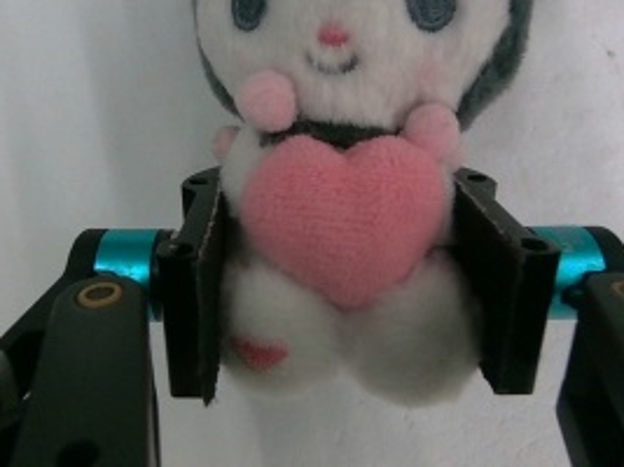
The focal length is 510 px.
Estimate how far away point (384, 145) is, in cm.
7.2
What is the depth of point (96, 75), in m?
0.131
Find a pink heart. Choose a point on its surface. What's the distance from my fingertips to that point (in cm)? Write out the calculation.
Where the fingertips would meet: pixel (320, 215), depth ≈ 11.2 cm
Pink heart: pixel (342, 222), depth ≈ 7.0 cm
Forward = object depth - fingertip depth = 7.0 - 11.2 = -4.2 cm
Right of the fingertips ≈ 0.0 cm
Down from the fingertips ≈ -0.1 cm
Straight-line distance = √(forward² + right² + down²) = √((-4.2)² + 0.0² + (-0.1)²) = 4.2 cm
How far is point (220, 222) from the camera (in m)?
0.081
